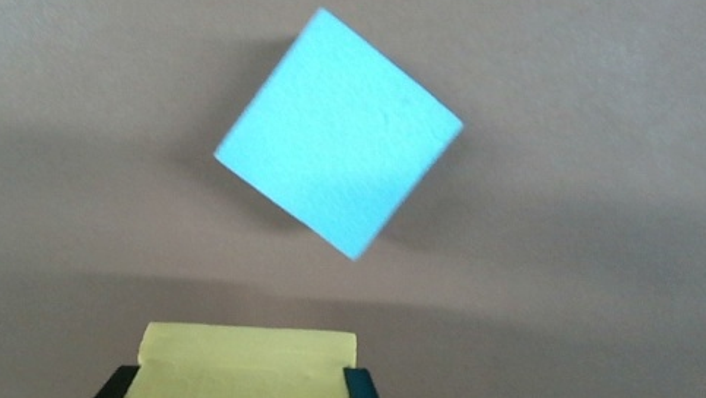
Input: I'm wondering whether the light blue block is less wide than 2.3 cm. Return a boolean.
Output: false
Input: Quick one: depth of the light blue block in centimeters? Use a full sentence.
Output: In camera coordinates, the light blue block has a depth of 17.8 cm.
